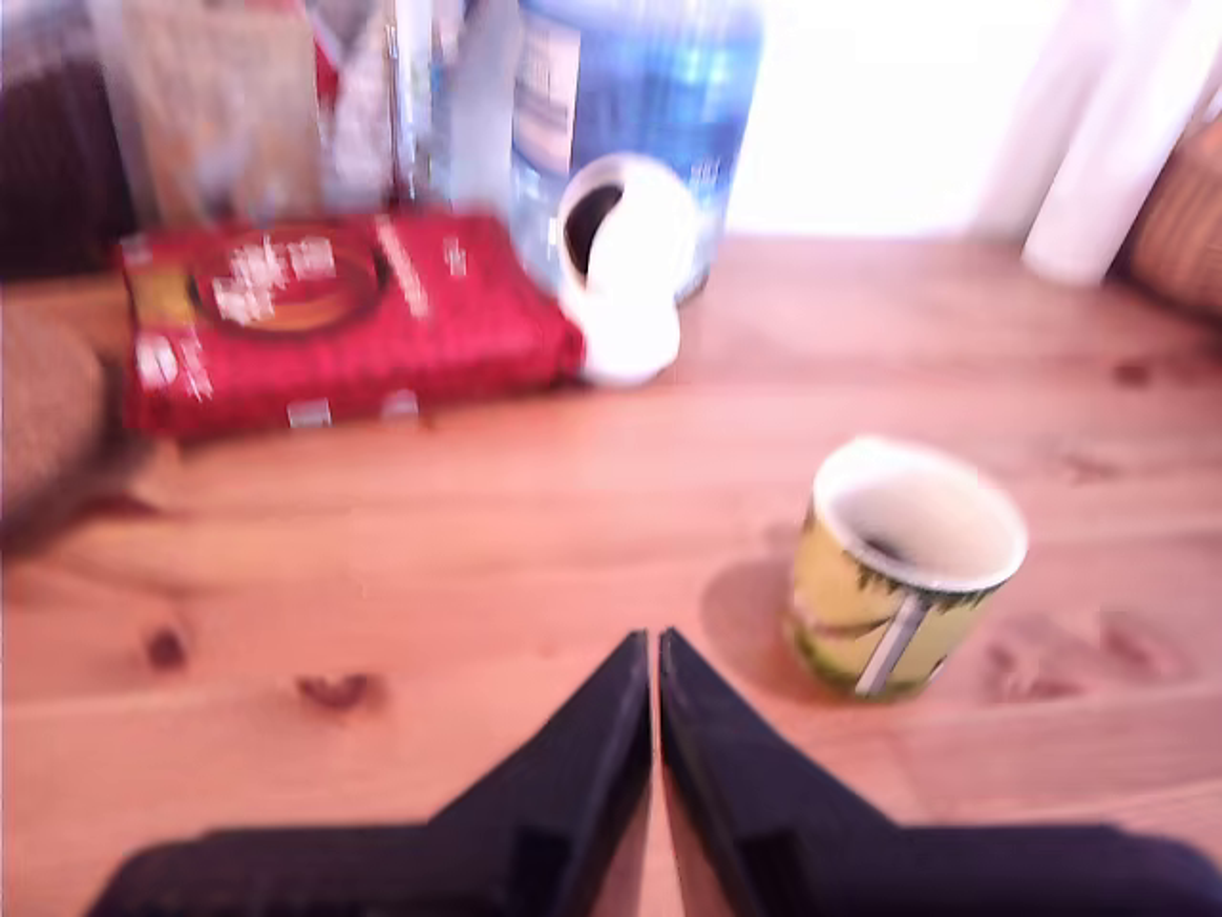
On the horizontal interval spanning the centers of the red packet at pixel (325, 323) and the yellow-green mug, which end, right or left, is the red packet at pixel (325, 323) at?
Answer:
Left.
Making a two-panel strip of the yellow-green mug and the red packet at pixel (325, 323) arranged as they are in the photo, which panel goes on the right, the yellow-green mug or the red packet at pixel (325, 323)?
Answer:
The yellow-green mug.
